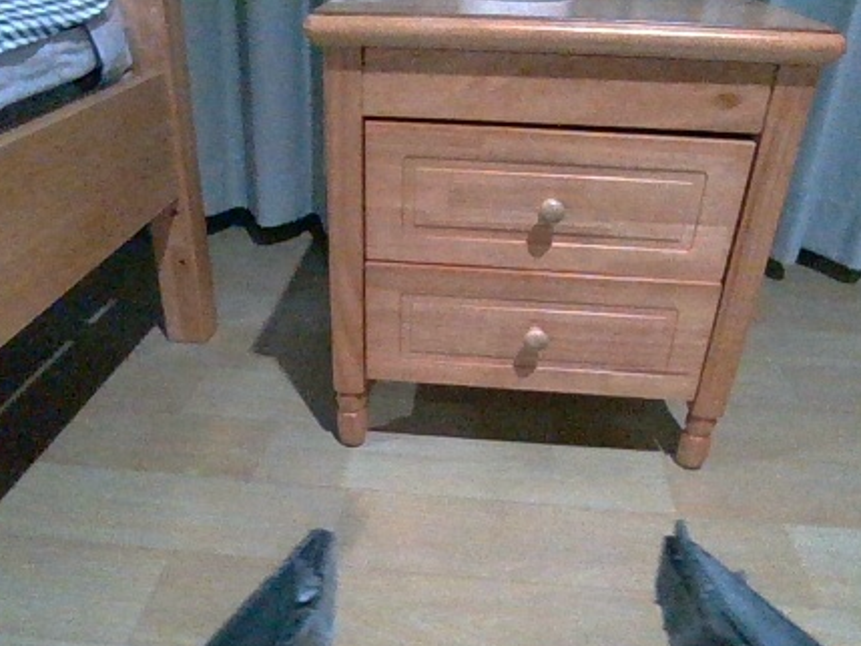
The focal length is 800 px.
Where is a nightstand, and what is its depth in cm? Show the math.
Location: (556, 173)
Edge pixels: (330, 205), (772, 233)
Size in the image = sqrt((772 - 330)^2 + (233 - 205)^2) = 443 px
Real size: about 43.8 cm
Depth = focal length * real size / size in the image = 800 * 43.8 / 443 = 79.1 cm
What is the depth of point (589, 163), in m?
0.770
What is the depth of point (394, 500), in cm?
88.8
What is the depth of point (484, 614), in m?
0.748
